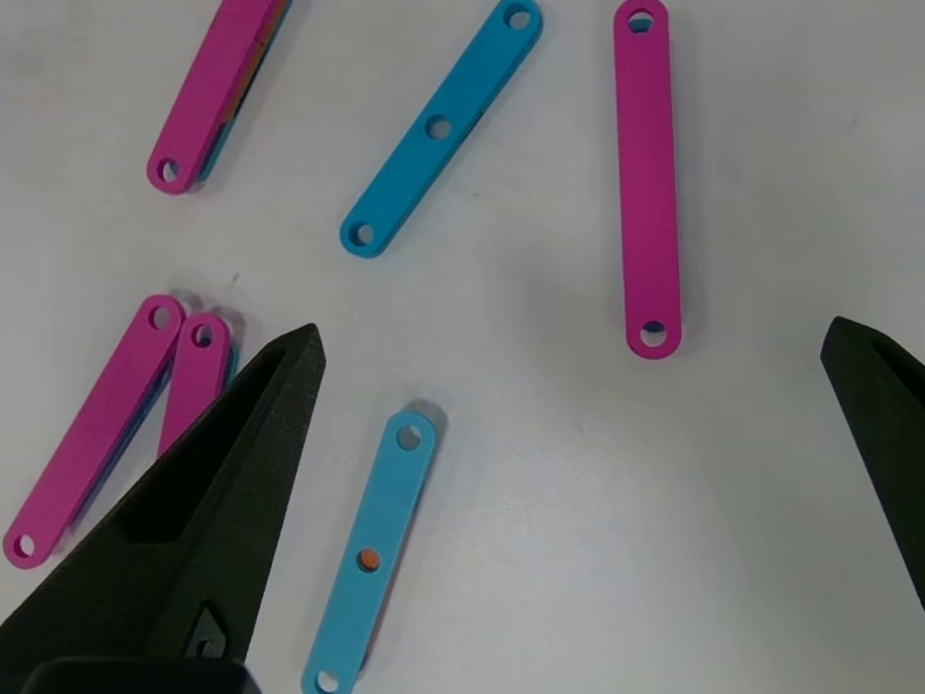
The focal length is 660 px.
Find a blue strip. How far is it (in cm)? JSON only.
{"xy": [499, 48], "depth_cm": 24.8}
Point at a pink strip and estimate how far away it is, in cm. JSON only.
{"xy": [642, 48], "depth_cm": 23.5}
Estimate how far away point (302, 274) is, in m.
0.266
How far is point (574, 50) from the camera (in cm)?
25.5
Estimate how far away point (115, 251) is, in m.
0.276
